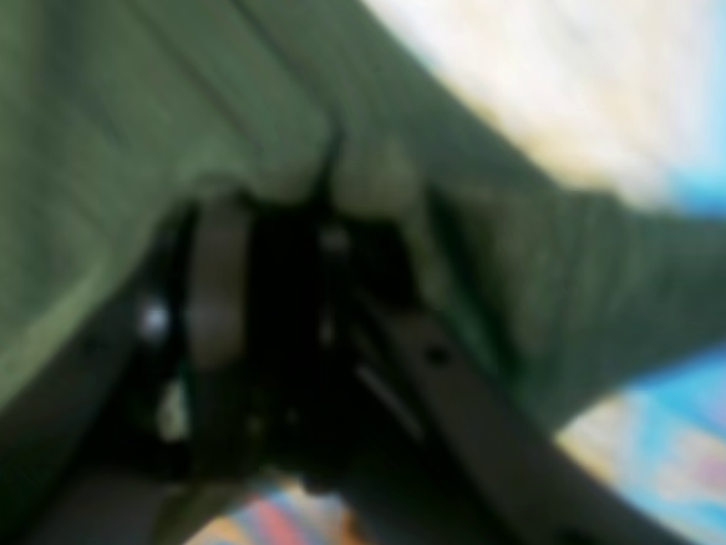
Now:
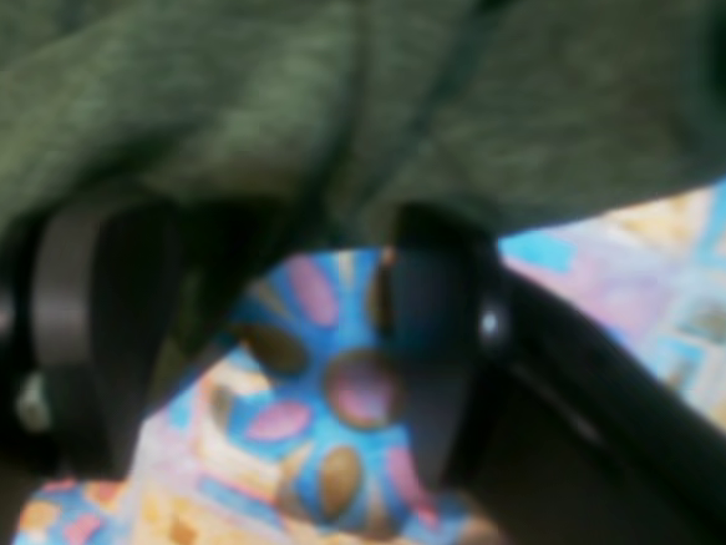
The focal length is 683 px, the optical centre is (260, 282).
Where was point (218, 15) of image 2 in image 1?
hidden
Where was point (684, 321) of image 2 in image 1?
out of view
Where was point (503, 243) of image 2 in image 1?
hidden
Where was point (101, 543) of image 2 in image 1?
out of view
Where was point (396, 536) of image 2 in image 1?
out of view
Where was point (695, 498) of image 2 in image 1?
on the gripper
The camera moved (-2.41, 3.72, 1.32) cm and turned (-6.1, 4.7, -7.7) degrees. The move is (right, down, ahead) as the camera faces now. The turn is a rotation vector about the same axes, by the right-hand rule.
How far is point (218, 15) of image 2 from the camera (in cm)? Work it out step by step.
In image 1: hidden, so can't triangulate
Depth by eye ~ 11.7 cm
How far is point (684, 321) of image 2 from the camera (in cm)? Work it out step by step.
In image 1: out of view, so can't triangulate
Depth by eye ~ 11.8 cm
